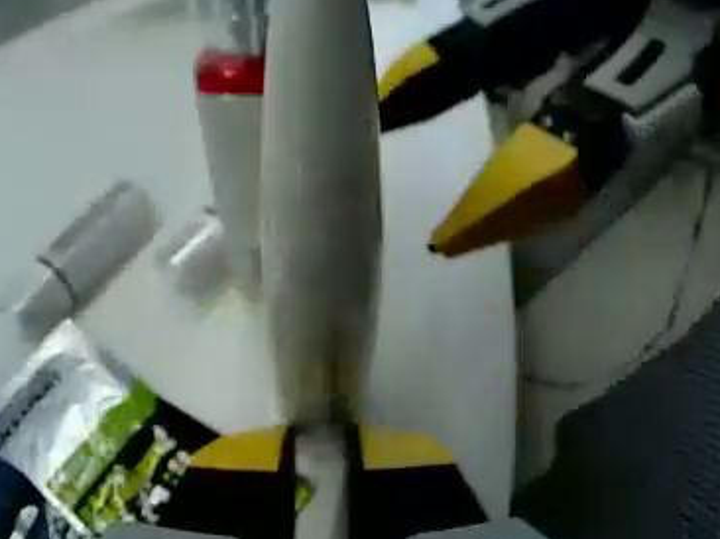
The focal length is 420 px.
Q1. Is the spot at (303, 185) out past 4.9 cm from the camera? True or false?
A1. true

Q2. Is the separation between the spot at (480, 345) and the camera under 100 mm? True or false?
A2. false

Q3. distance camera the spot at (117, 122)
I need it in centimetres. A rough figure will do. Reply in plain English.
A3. Seen from the camera, the spot at (117, 122) lies at a depth of 35 cm.

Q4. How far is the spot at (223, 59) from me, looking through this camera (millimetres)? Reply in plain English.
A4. The estimated depth of the spot at (223, 59) from the camera is 122 mm.

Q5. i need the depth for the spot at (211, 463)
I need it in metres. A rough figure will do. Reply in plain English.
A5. From the lens, the spot at (211, 463) is about 0.09 m away.

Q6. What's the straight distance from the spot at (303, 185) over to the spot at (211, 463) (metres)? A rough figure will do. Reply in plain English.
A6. The spot at (303, 185) and the spot at (211, 463) sit about 0.07 m from each other.

